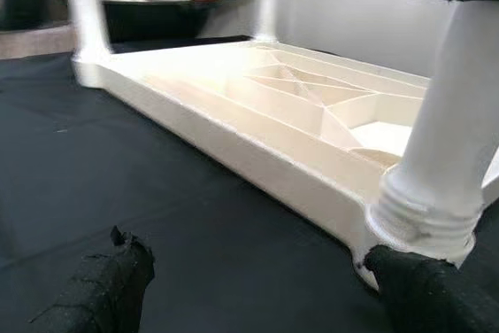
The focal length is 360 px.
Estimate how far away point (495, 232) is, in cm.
23.8
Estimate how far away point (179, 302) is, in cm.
17.7
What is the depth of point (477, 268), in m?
0.206
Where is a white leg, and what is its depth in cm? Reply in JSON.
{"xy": [88, 17], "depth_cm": 45.7}
